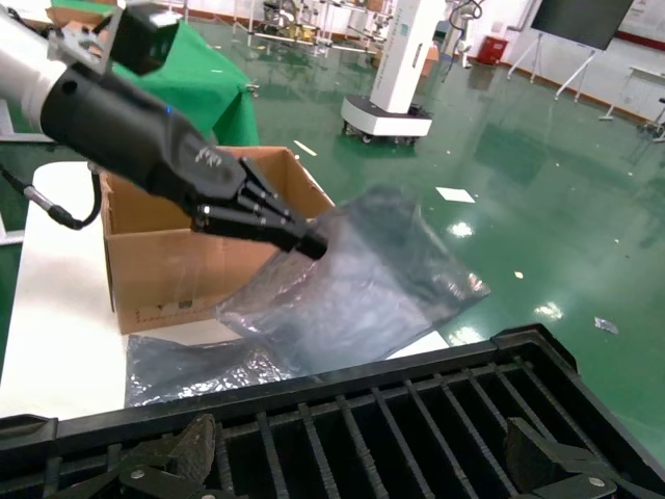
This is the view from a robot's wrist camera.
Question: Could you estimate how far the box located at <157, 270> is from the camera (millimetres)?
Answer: 509 millimetres

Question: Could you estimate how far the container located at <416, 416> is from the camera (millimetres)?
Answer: 410 millimetres

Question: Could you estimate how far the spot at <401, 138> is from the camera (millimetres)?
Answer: 3572 millimetres

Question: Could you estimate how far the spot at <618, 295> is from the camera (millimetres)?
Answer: 2372 millimetres

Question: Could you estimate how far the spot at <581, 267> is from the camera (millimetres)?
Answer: 2545 millimetres

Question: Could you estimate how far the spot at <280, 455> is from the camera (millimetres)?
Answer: 368 millimetres

